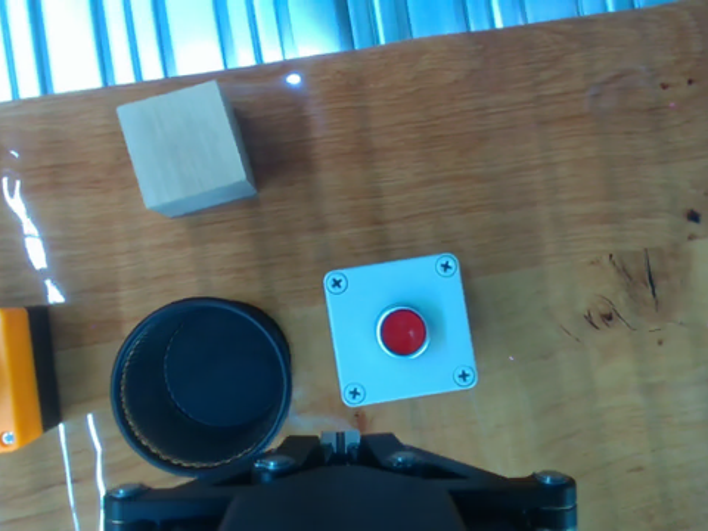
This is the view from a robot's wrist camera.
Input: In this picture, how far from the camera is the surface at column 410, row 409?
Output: approx. 437mm
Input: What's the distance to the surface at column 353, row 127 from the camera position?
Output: approx. 440mm
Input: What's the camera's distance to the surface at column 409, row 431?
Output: approx. 436mm
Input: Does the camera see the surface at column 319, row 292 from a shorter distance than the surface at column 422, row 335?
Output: no
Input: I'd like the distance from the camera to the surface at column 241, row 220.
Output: approx. 434mm
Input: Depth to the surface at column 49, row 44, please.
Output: approx. 433mm
